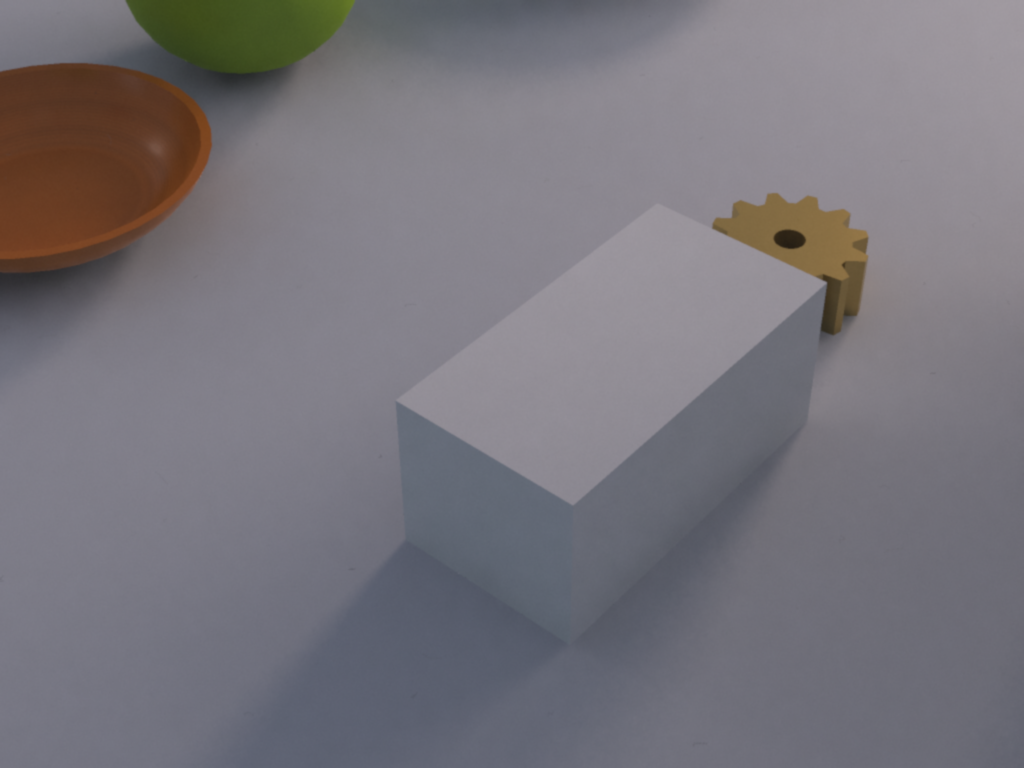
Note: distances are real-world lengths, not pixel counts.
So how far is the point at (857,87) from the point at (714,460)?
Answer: 19.3 cm
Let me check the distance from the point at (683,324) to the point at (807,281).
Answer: 3.3 cm
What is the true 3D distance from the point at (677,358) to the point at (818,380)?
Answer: 7.2 cm
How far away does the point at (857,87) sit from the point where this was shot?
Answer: 53.3 cm
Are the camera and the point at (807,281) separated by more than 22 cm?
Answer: yes
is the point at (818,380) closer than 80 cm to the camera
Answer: yes
